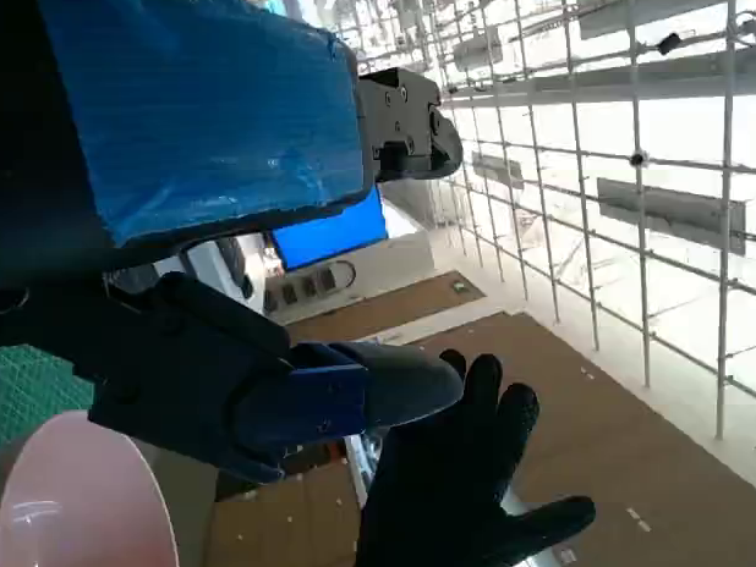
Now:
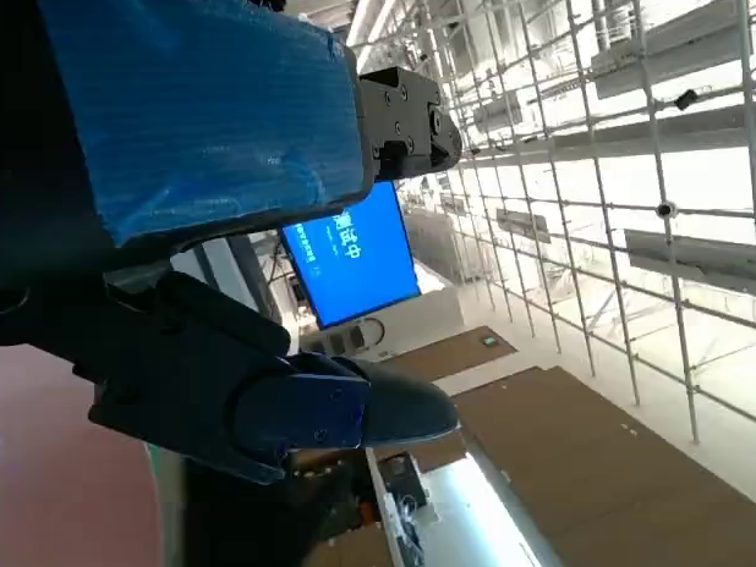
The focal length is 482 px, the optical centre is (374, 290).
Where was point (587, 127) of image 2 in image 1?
[568, 69]
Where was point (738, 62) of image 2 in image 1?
[725, 6]
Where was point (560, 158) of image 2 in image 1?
[539, 101]
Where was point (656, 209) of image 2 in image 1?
[629, 158]
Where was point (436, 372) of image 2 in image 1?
[405, 316]
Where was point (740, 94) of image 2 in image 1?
[723, 40]
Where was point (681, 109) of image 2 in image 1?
[663, 54]
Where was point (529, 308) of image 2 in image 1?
[499, 254]
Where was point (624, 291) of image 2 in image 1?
[592, 240]
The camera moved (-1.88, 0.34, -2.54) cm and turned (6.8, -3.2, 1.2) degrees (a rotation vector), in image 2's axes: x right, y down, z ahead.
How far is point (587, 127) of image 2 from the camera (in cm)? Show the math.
Match in image 1: (568, 69)
Lens distortion: small
With the camera's turn undone = (568, 69) rotated by (-6.8, 3.2, -1.2) degrees = (586, 127)
Disparity in x = 586 − 587 = -1 px, too small to triangulate
Depth ≈ 359.8 cm
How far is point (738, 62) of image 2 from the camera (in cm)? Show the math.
Match in image 1: (725, 6)
Lens distortion: small
With the camera's turn undone = (725, 6) rotated by (-6.8, 3.2, -1.2) degrees = (739, 61)
Disparity in x = 739 − 738 = 1 px, too small to triangulate
Depth ≈ 243.4 cm
